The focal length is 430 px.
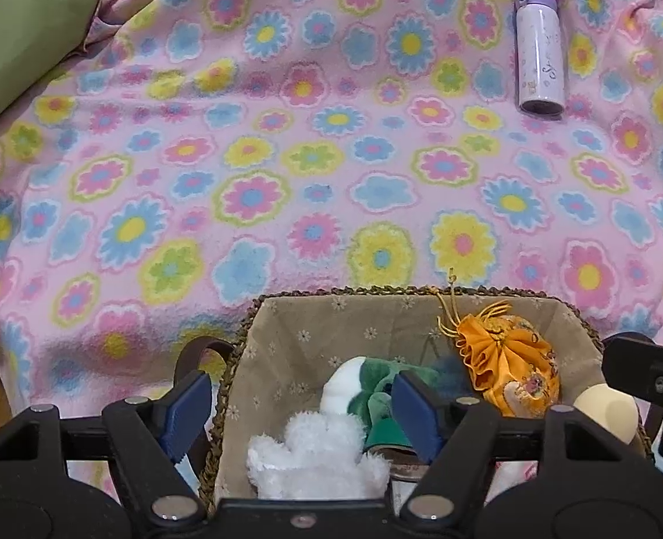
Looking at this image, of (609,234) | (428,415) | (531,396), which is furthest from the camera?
(609,234)

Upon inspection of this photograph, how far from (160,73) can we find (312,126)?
0.752ft

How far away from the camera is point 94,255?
1.082ft

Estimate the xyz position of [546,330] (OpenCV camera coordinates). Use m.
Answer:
(0.159, 0.044, 0.290)

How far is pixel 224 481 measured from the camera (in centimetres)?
18.2

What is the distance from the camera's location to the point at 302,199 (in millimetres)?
368

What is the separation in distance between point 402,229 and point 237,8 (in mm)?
400

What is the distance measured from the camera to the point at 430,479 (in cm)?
6.7

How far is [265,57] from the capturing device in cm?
50.3

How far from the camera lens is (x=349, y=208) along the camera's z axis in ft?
1.152

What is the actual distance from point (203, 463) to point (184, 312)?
0.133 metres

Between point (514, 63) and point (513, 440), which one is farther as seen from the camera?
point (514, 63)

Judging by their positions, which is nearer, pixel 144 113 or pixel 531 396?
pixel 531 396

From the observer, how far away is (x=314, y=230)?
32.8 centimetres

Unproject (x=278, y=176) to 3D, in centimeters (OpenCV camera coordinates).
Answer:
(-4.9, -8.7, 39.8)

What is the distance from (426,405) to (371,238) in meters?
0.216

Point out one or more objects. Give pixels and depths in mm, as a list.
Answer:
- purple bottle [541,56]: 470 mm
- beige-lined woven basket [394,296]: 293 mm
- white fluffy plush [313,452]: 222 mm
- orange drawstring pouch [510,365]: 242 mm
- pink flowered blanket [301,161]: 421 mm

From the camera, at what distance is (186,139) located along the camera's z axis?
45.5 centimetres
